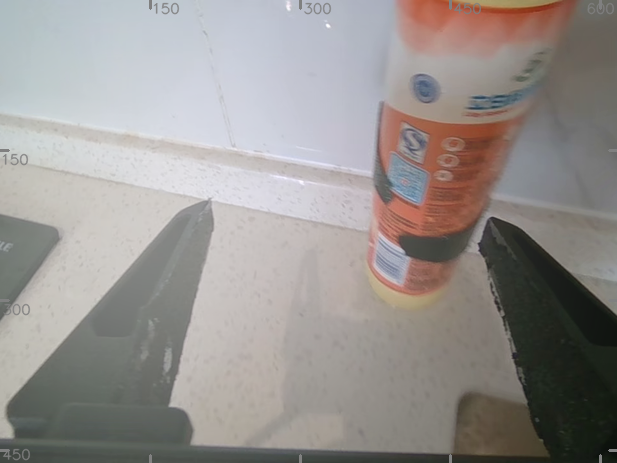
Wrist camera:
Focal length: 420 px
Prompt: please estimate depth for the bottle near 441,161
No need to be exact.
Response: Looks like 152mm.

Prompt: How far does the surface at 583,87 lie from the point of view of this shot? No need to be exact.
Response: About 189mm.

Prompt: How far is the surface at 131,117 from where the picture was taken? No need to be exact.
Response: About 287mm.

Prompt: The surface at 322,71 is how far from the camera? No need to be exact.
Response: Approximately 219mm.

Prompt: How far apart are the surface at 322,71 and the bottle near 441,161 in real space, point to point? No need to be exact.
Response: Around 97mm, point to point.

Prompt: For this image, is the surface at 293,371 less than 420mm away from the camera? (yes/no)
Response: yes

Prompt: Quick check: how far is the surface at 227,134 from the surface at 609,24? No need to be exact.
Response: It comes to 206mm.

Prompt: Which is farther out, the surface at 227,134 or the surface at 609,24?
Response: Farther: the surface at 227,134

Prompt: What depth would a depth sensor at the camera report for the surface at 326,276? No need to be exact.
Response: Around 273mm.

